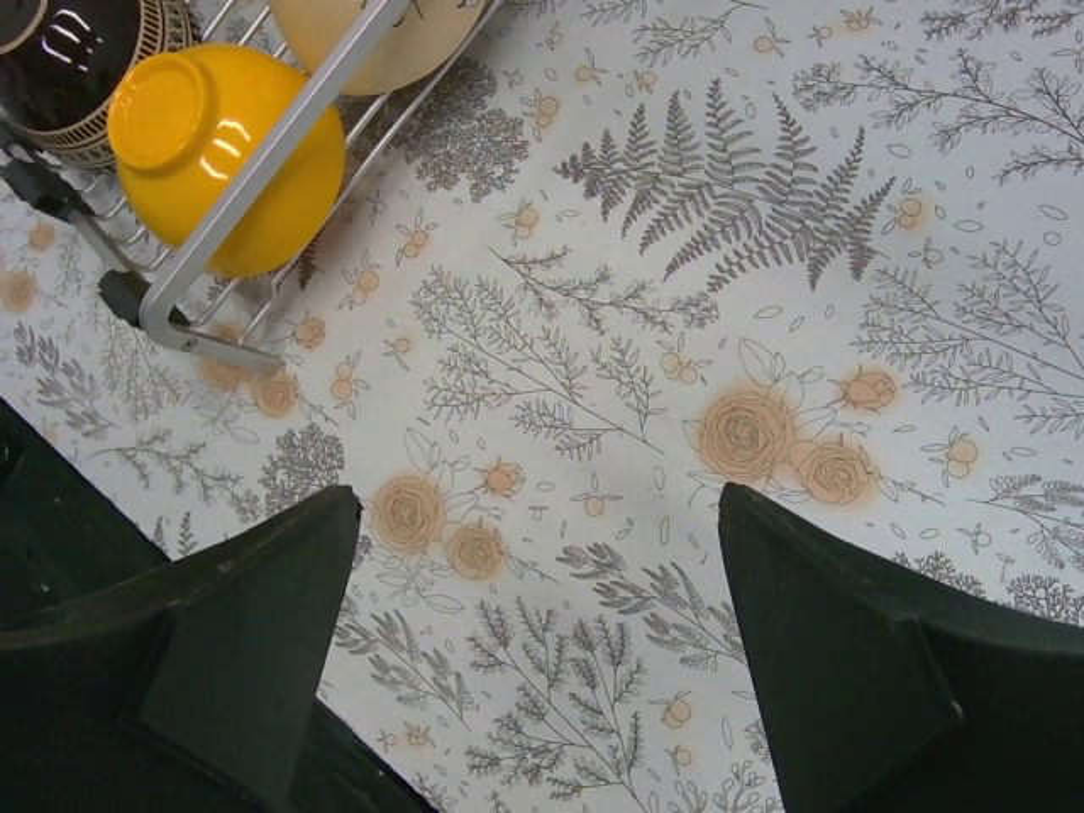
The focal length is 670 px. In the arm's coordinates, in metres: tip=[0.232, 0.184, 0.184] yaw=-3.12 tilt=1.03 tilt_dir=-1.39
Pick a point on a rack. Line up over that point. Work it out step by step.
Rack: at (141, 292)
Where the gripper would land: (639, 503)
Error right in the picture ~ -0.211 m
Error up in the picture ~ 0.095 m
Picture right, in the arm's axes = (cos(yaw), sin(yaw)) = (cos(-3.12), sin(-3.12)) = (-1.000, -0.022)
Picture up, in the arm's axes = (-sin(yaw), cos(yaw)) = (0.022, -1.000)
Move = error right * picture right + error up * picture up = -0.211 * (-1.000, -0.022) + 0.095 * (0.022, -1.000) = (0.213, -0.090) m
New position = tip + move = (0.232, 0.184) + (0.213, -0.090) = (0.445, 0.094) m
Length of the move = sqrt(0.213**2 + (-0.090)**2) = 0.231 m
Lined up before moving (within 0.02 m)? 0.231 >= 0.02, so no
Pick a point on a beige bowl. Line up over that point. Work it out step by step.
Beige bowl: at (434, 26)
Where the gripper would land: (639, 503)
Error right in the picture ~ -0.076 m
Error up in the picture ~ 0.210 m
Picture right, in the arm's axes = (cos(yaw), sin(yaw)) = (cos(-3.12), sin(-3.12)) = (-1.000, -0.022)
Picture up, in the arm's axes = (-sin(yaw), cos(yaw)) = (0.022, -1.000)
Move = error right * picture right + error up * picture up = -0.076 * (-1.000, -0.022) + 0.210 * (0.022, -1.000) = (0.081, -0.208) m
New position = tip + move = (0.232, 0.184) + (0.081, -0.208) = (0.313, -0.024) m
Length of the move = sqrt(0.081**2 + (-0.208)**2) = 0.223 m
Lined up before moving (within 0.02 m)? 0.223 >= 0.02, so no
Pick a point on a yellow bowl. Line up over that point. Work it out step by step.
Yellow bowl: at (193, 110)
Where the gripper would land: (639, 503)
Error right in the picture ~ -0.169 m
Error up in the picture ~ 0.163 m
Picture right, in the arm's axes = (cos(yaw), sin(yaw)) = (cos(-3.12), sin(-3.12)) = (-1.000, -0.022)
Picture up, in the arm's axes = (-sin(yaw), cos(yaw)) = (0.022, -1.000)
Move = error right * picture right + error up * picture up = -0.169 * (-1.000, -0.022) + 0.163 * (0.022, -1.000) = (0.173, -0.159) m
New position = tip + move = (0.232, 0.184) + (0.173, -0.159) = (0.405, 0.025) m
Length of the move = sqrt(0.173**2 + (-0.159)**2) = 0.235 m
Lined up before moving (within 0.02 m)? 0.235 >= 0.02, so no
